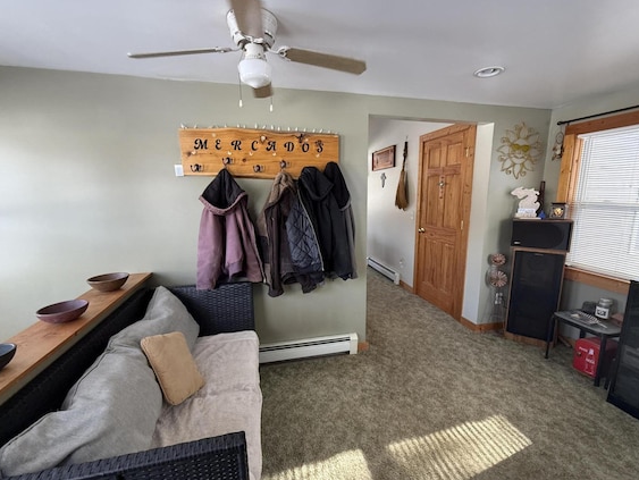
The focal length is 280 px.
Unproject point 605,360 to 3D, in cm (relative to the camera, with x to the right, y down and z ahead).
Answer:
(215, 91, 201)

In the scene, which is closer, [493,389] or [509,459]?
[509,459]

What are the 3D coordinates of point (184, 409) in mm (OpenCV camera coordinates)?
(-664, 837, 1371)

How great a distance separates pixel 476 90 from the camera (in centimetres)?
217

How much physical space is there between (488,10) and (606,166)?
2.01m

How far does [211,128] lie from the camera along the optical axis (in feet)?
6.78

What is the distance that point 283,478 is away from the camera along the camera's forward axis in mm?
1441

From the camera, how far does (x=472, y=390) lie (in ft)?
6.69

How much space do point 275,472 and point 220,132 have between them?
7.14ft

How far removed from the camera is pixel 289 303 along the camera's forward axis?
2.41m

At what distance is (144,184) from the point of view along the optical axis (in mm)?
2067

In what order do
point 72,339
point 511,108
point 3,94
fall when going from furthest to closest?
point 511,108 > point 3,94 > point 72,339

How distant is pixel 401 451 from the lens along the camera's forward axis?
157 cm

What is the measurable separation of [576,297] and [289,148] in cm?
289

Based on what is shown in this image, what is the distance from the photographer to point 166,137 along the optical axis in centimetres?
205

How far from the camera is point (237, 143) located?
6.88 ft

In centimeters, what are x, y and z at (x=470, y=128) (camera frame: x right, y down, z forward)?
(153, -112, 278)

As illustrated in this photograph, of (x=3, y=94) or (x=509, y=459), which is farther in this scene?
(x=3, y=94)

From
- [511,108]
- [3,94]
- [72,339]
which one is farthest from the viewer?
[511,108]

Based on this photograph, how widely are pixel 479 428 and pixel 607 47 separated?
2.33 meters

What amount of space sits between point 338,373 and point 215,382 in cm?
108

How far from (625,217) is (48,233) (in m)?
4.33

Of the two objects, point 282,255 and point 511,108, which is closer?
point 282,255
